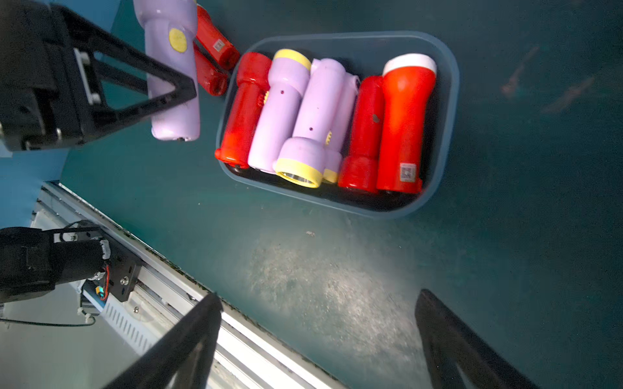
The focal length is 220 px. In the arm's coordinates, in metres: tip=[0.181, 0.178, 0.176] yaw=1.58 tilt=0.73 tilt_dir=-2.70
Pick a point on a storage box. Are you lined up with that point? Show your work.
Storage box: at (450, 100)
Where the gripper would land if it went straight down: (363, 260)
Error right in the image ~ 0.086 m
Error up in the image ~ 0.132 m
Image right, in the arm's axes = (cos(yaw), sin(yaw)) = (cos(1.58), sin(1.58)) = (-0.009, 1.000)
Image up, in the arm's axes = (-sin(yaw), cos(yaw)) = (-1.000, -0.009)
Move = error right * image right + error up * image up = 0.086 * (-0.009, 1.000) + 0.132 * (-1.000, -0.009) = (-0.133, 0.085) m
Target = tip + move = (0.181, 0.178) + (-0.133, 0.085) = (0.048, 0.263) m
Distance to move = sqrt((-0.133)**2 + 0.085**2) = 0.158 m
Lined up (within 0.02 m)? 0.158 >= 0.02, so no
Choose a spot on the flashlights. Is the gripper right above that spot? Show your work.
Flashlights: at (403, 118)
Where the gripper would land if it went straight down: (363, 260)
Error right in the image ~ 0.049 m
Error up in the image ~ 0.127 m
Image right, in the arm's axes = (cos(yaw), sin(yaw)) = (cos(1.58), sin(1.58)) = (-0.009, 1.000)
Image up, in the arm's axes = (-sin(yaw), cos(yaw)) = (-1.000, -0.009)
Move = error right * image right + error up * image up = 0.049 * (-0.009, 1.000) + 0.127 * (-1.000, -0.009) = (-0.127, 0.048) m
Target = tip + move = (0.181, 0.178) + (-0.127, 0.048) = (0.054, 0.226) m
Distance to move = sqrt((-0.127)**2 + 0.048**2) = 0.136 m
Lined up (within 0.02 m)? 0.136 >= 0.02, so no
